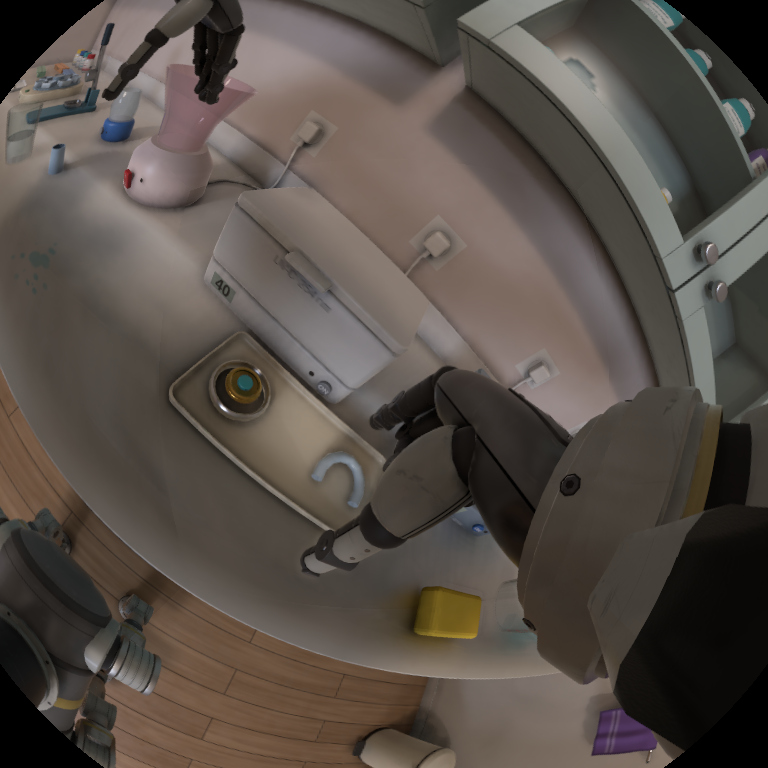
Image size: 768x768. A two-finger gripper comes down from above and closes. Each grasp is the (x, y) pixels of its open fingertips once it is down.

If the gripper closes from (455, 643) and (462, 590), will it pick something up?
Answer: Yes

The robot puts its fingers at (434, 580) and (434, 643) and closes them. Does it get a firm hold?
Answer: Yes

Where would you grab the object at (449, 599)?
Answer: [[438, 643], [448, 585]]

